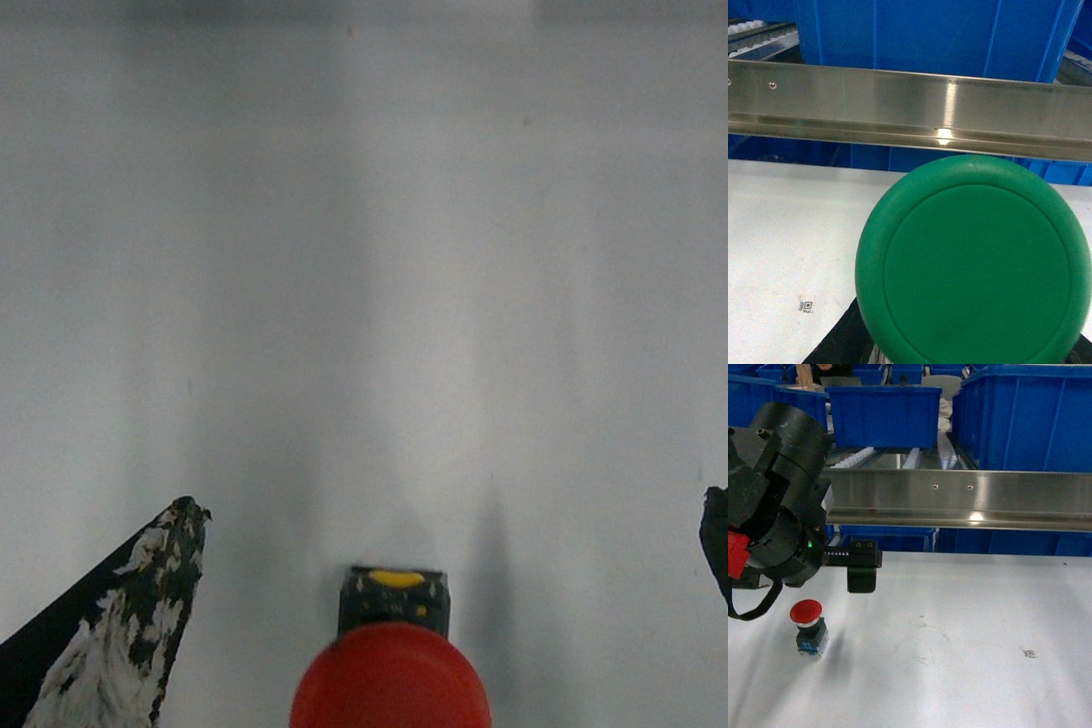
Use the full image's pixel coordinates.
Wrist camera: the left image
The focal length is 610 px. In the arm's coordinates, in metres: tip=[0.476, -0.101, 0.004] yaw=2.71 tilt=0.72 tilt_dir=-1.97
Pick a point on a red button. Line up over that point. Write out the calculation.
Red button: at (389, 680)
Where the gripper would land: (445, 501)
Gap right in the image ≈ -0.013 m
Gap up in the image ≈ -0.028 m
Image right, in the arm's axes = (cos(yaw), sin(yaw)) = (cos(2.71), sin(2.71)) = (-0.908, 0.418)
Image up, in the arm's axes = (-sin(yaw), cos(yaw)) = (-0.418, -0.908)
Move = gap right × image right + gap up × image up = -0.013 × (-0.908, 0.418) + (-0.028) × (-0.418, -0.908) = (0.024, 0.020) m
New position = tip + move = (0.476, -0.101) + (0.024, 0.020) = (0.500, -0.081) m
Distance to move = √(0.024² + 0.020²) = 0.031 m
Already lined up (within 0.02 m)? 0.031 ≥ 0.02, so no
